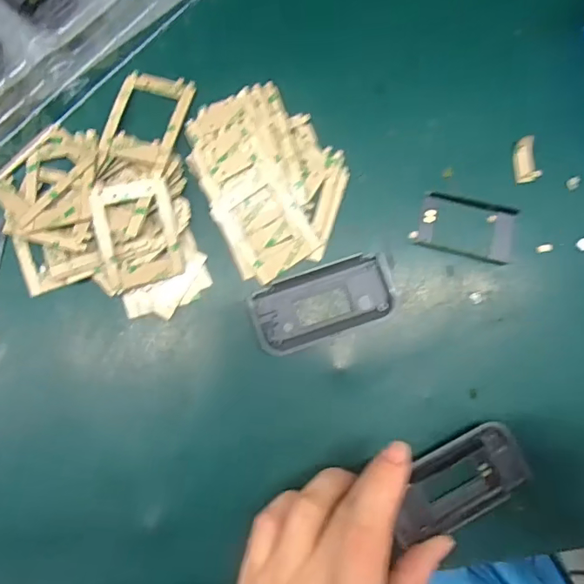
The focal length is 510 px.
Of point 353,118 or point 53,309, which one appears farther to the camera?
point 353,118

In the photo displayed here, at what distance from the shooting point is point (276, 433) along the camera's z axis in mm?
283

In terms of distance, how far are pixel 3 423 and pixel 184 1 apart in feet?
0.84

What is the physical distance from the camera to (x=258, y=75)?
0.940 ft

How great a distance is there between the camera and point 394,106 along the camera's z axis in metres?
0.29

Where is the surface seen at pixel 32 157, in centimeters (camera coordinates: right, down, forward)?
(-14.2, -7.4, 26.7)

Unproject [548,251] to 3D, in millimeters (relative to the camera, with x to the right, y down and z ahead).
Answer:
(143, -23, 298)

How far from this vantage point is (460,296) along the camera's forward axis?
11.40 inches

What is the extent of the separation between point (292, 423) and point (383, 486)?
0.08 meters

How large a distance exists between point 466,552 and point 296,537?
0.310 ft

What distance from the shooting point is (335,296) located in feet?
0.92

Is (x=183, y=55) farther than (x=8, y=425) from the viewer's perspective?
Yes

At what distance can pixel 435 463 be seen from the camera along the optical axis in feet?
0.90

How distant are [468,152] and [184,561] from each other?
0.888 ft

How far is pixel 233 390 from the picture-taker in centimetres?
27.7

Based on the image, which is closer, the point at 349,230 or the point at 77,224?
the point at 77,224

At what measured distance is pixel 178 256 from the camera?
10.55 inches

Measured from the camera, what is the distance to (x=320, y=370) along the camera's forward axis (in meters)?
0.29

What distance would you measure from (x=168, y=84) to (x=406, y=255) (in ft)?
0.54

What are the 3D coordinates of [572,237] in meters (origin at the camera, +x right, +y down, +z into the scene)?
(0.157, -0.031, 0.301)

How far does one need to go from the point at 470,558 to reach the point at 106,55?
32.4 cm
